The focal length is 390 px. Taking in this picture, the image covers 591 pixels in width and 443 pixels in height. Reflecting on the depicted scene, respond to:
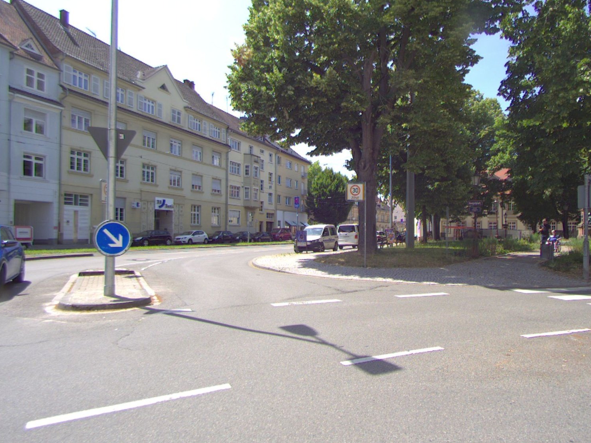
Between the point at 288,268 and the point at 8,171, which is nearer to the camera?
the point at 288,268

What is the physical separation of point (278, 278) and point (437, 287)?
14.2ft

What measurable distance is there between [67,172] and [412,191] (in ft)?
90.2

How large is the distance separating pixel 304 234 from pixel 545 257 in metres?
13.2

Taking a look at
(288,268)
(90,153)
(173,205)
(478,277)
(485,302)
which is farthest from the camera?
(173,205)

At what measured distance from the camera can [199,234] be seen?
41.1 metres

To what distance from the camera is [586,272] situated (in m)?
12.7

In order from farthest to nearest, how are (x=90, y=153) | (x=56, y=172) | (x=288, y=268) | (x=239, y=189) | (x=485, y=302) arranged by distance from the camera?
(x=239, y=189)
(x=90, y=153)
(x=56, y=172)
(x=288, y=268)
(x=485, y=302)

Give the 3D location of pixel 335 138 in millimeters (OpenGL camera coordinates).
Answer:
(1760, 3529, -17304)

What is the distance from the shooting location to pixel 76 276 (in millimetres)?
10281

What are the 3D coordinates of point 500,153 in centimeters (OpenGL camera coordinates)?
(1980, 629, -3667)

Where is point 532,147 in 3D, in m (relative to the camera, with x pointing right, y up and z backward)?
(10.58, 3.16, -16.87)

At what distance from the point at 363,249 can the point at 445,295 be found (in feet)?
23.7

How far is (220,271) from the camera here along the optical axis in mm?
12285

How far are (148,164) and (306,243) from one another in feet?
78.8

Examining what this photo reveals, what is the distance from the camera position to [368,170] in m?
16.2

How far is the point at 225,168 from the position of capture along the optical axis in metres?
52.4

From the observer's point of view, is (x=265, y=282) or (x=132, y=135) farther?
(x=132, y=135)

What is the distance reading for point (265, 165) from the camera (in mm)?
61995

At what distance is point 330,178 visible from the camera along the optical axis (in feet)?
218

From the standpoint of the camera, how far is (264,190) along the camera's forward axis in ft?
202

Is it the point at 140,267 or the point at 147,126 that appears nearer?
the point at 140,267

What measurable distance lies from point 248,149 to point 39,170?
27777 millimetres
